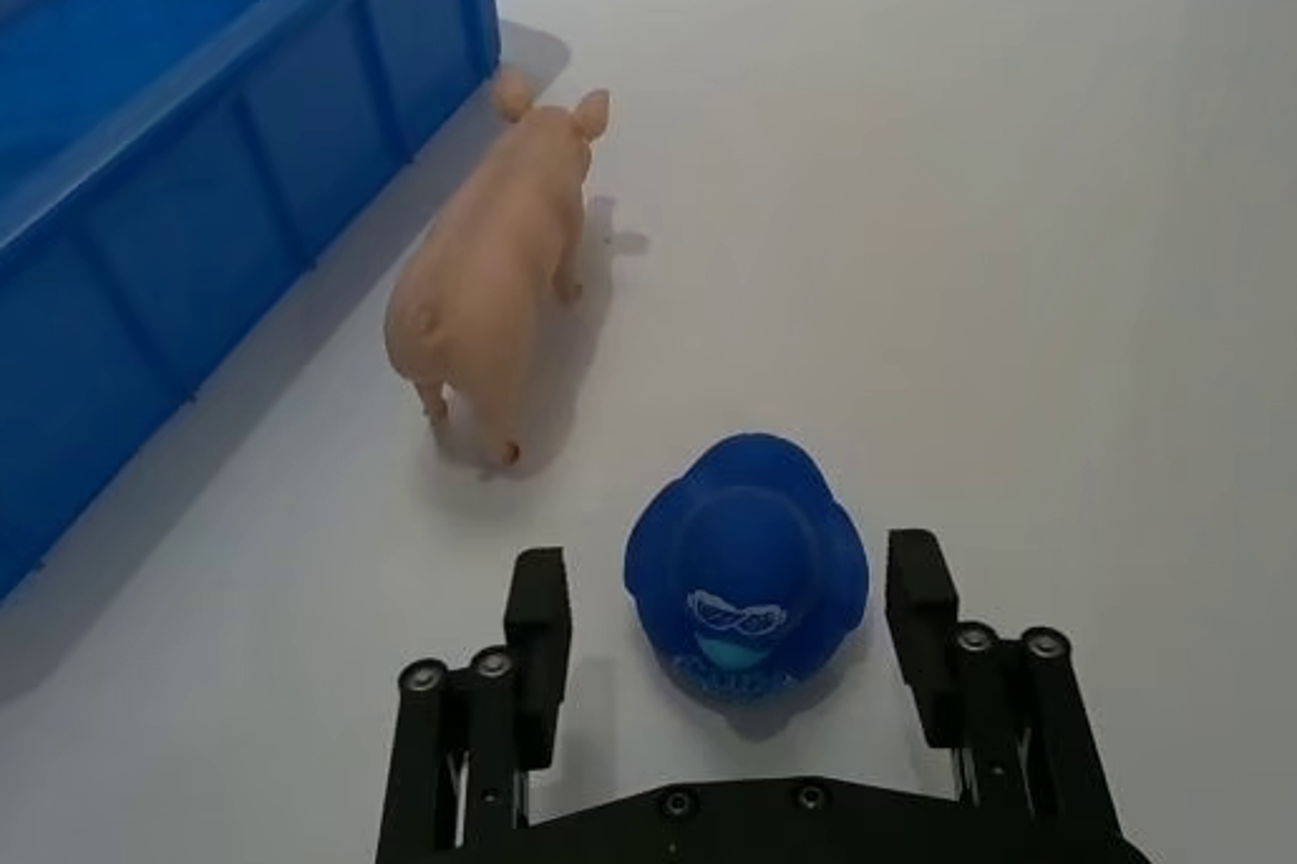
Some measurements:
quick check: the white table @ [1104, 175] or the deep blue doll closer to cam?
deep blue doll
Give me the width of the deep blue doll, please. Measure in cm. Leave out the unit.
4.3
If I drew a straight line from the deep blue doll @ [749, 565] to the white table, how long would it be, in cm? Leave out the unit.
19.8
